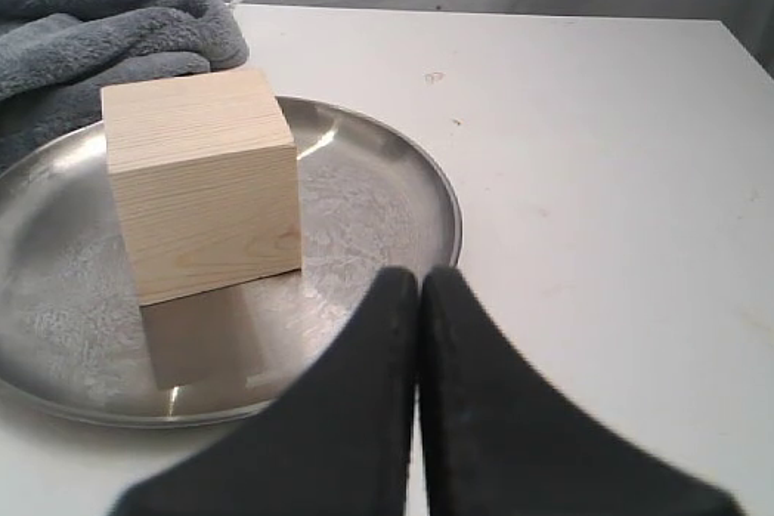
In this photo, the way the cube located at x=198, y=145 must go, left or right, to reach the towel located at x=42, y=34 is left.
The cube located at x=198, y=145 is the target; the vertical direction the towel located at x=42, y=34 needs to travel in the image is down.
